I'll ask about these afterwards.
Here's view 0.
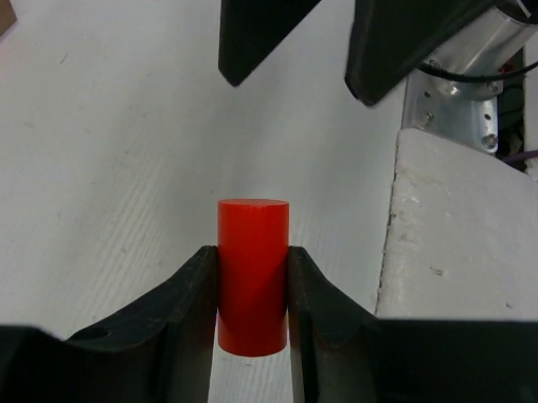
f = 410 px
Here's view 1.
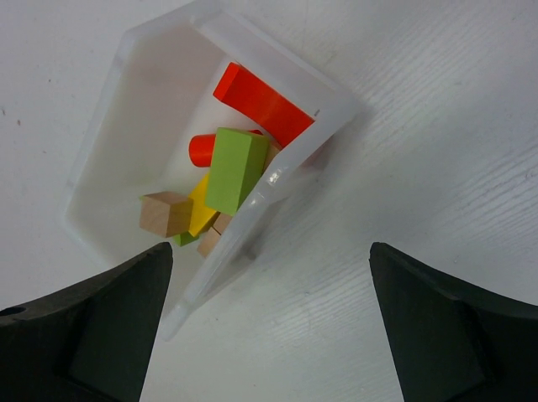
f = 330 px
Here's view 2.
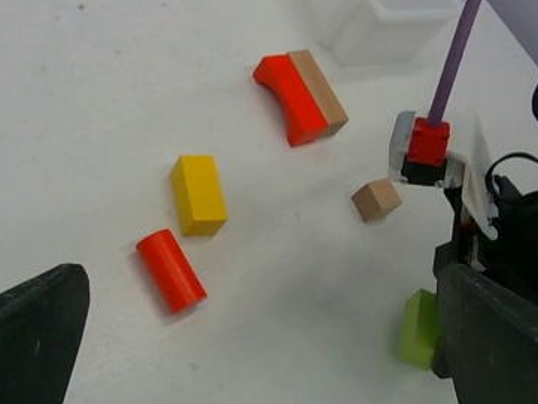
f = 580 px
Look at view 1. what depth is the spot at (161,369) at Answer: 32.9 centimetres
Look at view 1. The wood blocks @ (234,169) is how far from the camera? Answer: 18.9 centimetres
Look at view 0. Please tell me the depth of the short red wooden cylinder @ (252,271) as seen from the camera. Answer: 13.7 centimetres
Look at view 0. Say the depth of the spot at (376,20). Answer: 11.4 centimetres
